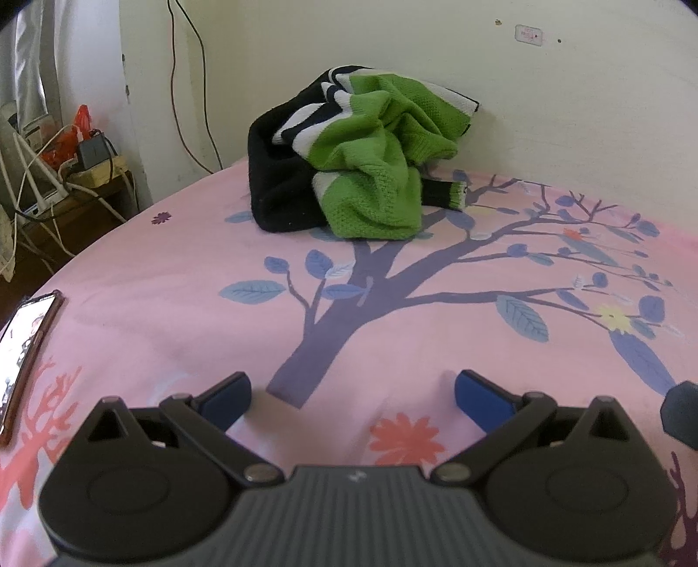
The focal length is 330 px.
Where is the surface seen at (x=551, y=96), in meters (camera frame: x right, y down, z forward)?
(0.273, -0.286, 0.320)

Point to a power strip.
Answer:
[87,152]

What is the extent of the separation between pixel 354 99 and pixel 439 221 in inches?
5.64

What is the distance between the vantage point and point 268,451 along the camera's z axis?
0.132m

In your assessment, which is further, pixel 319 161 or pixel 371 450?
pixel 319 161

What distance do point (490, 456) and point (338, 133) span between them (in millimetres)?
263

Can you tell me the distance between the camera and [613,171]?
33.2 cm

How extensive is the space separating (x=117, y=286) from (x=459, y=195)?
0.348 meters

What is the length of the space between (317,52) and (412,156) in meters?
0.340

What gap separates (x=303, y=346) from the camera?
7.25 inches

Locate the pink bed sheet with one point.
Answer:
[436,349]

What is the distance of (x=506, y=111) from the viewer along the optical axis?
36.7 centimetres

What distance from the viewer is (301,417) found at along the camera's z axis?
14.7 centimetres

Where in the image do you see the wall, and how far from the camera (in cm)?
(545,109), 33.6 cm

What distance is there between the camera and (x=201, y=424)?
77 millimetres

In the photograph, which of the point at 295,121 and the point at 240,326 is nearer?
the point at 240,326

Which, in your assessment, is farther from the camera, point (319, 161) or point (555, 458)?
point (319, 161)

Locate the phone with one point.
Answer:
[26, 349]

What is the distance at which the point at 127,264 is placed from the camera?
27.3cm

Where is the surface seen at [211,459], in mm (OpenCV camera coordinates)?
(-32, 35, 64)

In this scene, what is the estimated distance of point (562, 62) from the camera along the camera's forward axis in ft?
0.913
